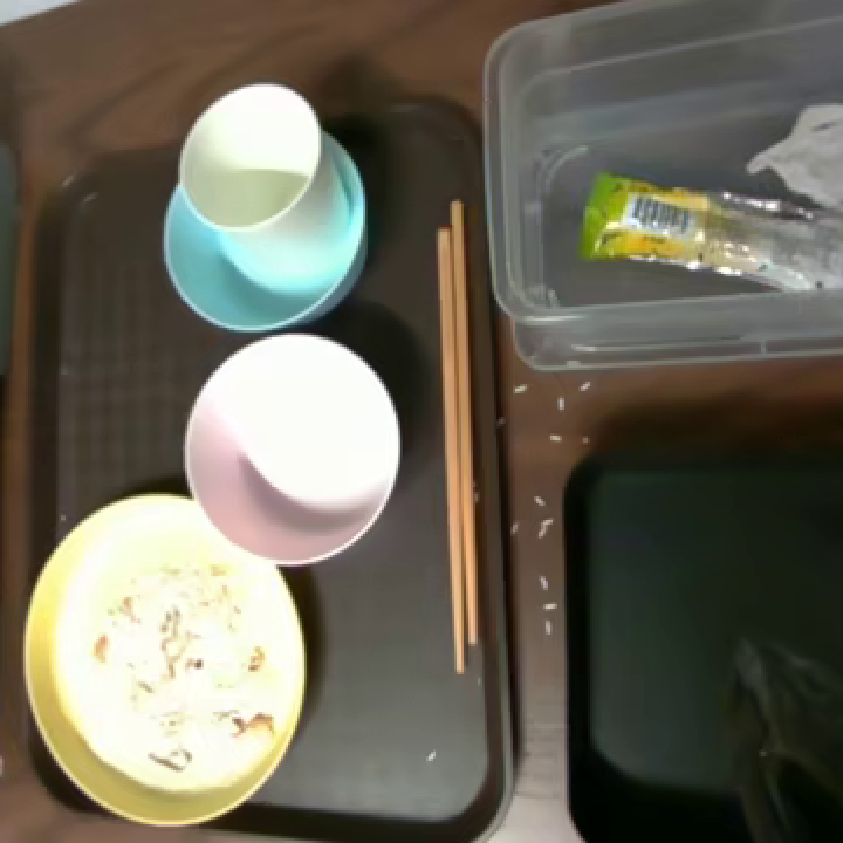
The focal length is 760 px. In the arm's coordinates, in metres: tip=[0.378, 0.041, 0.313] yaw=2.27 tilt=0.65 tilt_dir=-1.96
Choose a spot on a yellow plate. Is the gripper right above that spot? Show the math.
Yellow plate: at (151, 525)
Where the gripper would land: (544, 566)
Offset right in the picture ≈ -0.231 m
Offset up in the picture ≈ 0.019 m
Picture right, in the arm's axes = (cos(yaw), sin(yaw)) = (cos(2.27), sin(2.27)) = (-0.644, 0.765)
Picture up, in the arm's axes = (-sin(yaw), cos(yaw)) = (-0.765, -0.644)
Move = offset right × picture right + offset up × picture up = -0.231 × (-0.644, 0.765) + 0.019 × (-0.765, -0.644) = (0.134, -0.189) m
New position = tip + move = (0.378, 0.041) + (0.134, -0.189) = (0.512, -0.148) m
Distance to move = √(0.134² + (-0.189)²) = 0.232 m
Lined up (within 0.02 m)? 0.232 ≥ 0.02, so no
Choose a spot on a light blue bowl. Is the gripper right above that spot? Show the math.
Light blue bowl: at (235, 303)
Where the gripper would land: (544, 566)
Offset right in the picture ≈ -0.167 m
Offset up in the picture ≈ 0.147 m
Picture right, in the arm's axes = (cos(yaw), sin(yaw)) = (cos(2.27), sin(2.27)) = (-0.644, 0.765)
Picture up, in the arm's axes = (-sin(yaw), cos(yaw)) = (-0.765, -0.644)
Move = offset right × picture right + offset up × picture up = -0.167 × (-0.644, 0.765) + 0.147 × (-0.765, -0.644) = (-0.005, -0.222) m
New position = tip + move = (0.378, 0.041) + (-0.005, -0.222) = (0.373, -0.181) m
Distance to move = √((-0.005)² + (-0.222)²) = 0.222 m
Lined up (within 0.02 m)? 0.222 ≥ 0.02, so no
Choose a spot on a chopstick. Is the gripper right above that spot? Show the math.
Chopstick: at (443, 235)
Where the gripper would land: (544, 566)
Offset right in the picture ≈ -0.048 m
Offset up in the picture ≈ 0.182 m
Picture right, in the arm's axes = (cos(yaw), sin(yaw)) = (cos(2.27), sin(2.27)) = (-0.644, 0.765)
Picture up, in the arm's axes = (-sin(yaw), cos(yaw)) = (-0.765, -0.644)
Move = offset right × picture right + offset up × picture up = -0.048 × (-0.644, 0.765) + 0.182 × (-0.765, -0.644) = (-0.108, -0.154) m
New position = tip + move = (0.378, 0.041) + (-0.108, -0.154) = (0.270, -0.113) m
Distance to move = √((-0.108)² + (-0.154)²) = 0.188 m
Lined up (within 0.02 m)? 0.188 ≥ 0.02, so no
